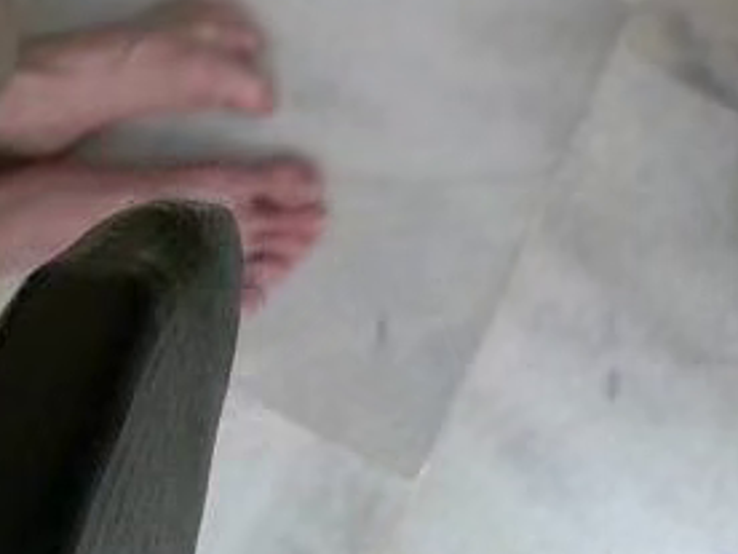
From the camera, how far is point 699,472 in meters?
0.62

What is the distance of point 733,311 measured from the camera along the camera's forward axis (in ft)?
1.96

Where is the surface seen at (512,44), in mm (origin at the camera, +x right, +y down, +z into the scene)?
(81, -131, 602)

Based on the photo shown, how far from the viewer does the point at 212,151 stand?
65.2 cm

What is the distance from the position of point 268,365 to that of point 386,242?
0.357 ft

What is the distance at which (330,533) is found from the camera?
2.269 ft

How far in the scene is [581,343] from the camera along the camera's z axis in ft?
2.04

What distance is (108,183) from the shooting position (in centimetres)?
63.0

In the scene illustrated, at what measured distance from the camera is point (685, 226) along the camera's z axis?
594mm

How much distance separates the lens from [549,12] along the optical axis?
1.944ft

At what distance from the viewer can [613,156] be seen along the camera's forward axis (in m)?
0.60

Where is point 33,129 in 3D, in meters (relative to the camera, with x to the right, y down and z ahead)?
(-0.188, -0.083, 0.619)

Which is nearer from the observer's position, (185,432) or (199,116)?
(185,432)

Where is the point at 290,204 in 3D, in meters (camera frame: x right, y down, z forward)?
(-0.045, -0.043, 0.641)

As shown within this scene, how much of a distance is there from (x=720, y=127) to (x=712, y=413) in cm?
16.1

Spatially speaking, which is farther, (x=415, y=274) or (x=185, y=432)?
(x=415, y=274)

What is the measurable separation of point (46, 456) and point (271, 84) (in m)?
0.58

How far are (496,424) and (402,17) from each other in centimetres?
24.3

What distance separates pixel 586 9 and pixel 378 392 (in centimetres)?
25.6

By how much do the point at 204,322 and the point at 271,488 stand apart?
62.2 cm
